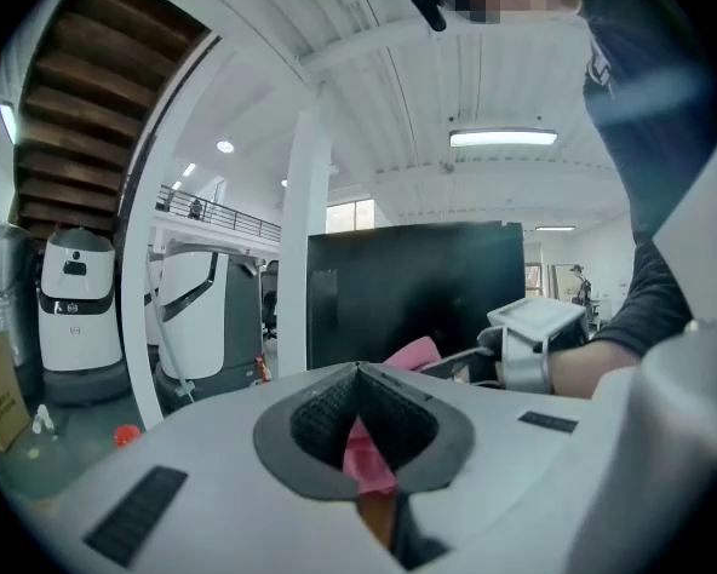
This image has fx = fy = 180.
The spot at pixel x=385, y=263 is how far from the camera?
A) 60.3 centimetres
B) 43.0 centimetres
C) 30.7 centimetres
D) 21.9 centimetres
C)
Find the depth of the spot at pixel x=350, y=137.
A) 169.0 centimetres
B) 56.9 centimetres
C) 33.0 centimetres
D) 98.1 centimetres
A)
Measure the spot at pixel x=288, y=354 to the spot at pixel x=233, y=317, straight line.
A) 45.5 centimetres
B) 92.1 centimetres
A)
Roughly how much farther back than the spot at pixel x=344, y=247 is the spot at pixel x=233, y=317?
A) 131.9 centimetres
B) 76.5 centimetres
B)
I need to know which is nearer the camera, the spot at pixel x=316, y=245 or the spot at pixel x=300, y=282.
A) the spot at pixel x=300, y=282
B) the spot at pixel x=316, y=245
B)
Depth estimate for the spot at pixel x=288, y=354, please.
A) 42.9 centimetres
B) 198.0 centimetres
C) 118.9 centimetres
D) 71.4 centimetres
C)
If you stretched a string from the spot at pixel x=385, y=263 straight to the spot at pixel x=350, y=137, how long would it be?
A) 215.4 centimetres
B) 70.7 centimetres
C) 123.4 centimetres
A)
